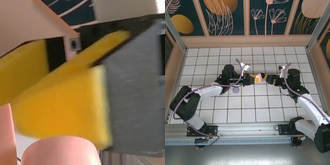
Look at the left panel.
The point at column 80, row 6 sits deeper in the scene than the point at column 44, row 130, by 49.1 cm.
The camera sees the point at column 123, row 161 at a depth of 66.1 cm.
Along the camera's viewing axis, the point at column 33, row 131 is 13.0 cm out.
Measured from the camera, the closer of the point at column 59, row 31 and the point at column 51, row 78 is the point at column 51, row 78.
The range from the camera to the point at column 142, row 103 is 13.9 cm.
